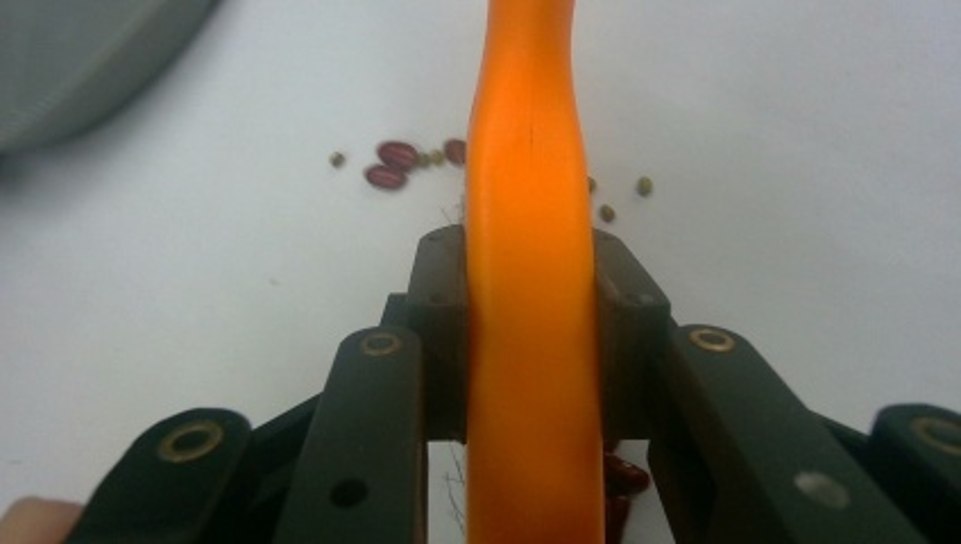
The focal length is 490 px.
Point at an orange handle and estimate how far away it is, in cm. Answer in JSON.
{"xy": [536, 479], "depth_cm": 7.9}
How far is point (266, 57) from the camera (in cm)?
20.4
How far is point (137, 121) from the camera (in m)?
0.216
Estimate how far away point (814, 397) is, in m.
0.129
